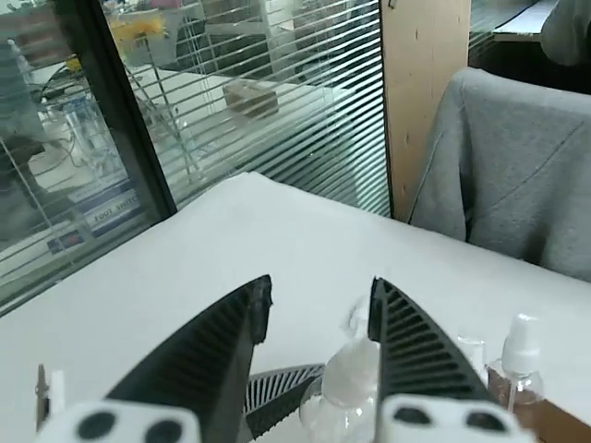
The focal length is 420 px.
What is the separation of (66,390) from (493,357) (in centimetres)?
45.4

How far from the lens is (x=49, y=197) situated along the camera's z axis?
668 millimetres

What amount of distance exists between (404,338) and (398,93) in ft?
3.172

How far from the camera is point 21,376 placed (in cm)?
48.2

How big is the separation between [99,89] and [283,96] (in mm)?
400

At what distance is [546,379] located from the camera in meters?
0.385

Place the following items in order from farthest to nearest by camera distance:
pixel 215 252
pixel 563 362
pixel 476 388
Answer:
pixel 215 252 → pixel 563 362 → pixel 476 388

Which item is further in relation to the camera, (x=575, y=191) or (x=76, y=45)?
(x=76, y=45)

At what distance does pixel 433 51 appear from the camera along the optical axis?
1.005 m

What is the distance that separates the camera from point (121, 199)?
74.4 centimetres

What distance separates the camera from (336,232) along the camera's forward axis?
597 millimetres

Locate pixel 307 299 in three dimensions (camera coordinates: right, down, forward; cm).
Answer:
(0.5, 9.5, 50.7)

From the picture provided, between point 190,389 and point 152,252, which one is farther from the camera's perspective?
point 152,252

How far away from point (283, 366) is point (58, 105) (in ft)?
1.700

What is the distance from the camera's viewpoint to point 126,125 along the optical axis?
2.340 feet

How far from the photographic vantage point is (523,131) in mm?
437

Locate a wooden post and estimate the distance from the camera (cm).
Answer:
[427,92], 105.9 cm

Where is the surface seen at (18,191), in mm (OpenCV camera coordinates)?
(-438, -47, 643)
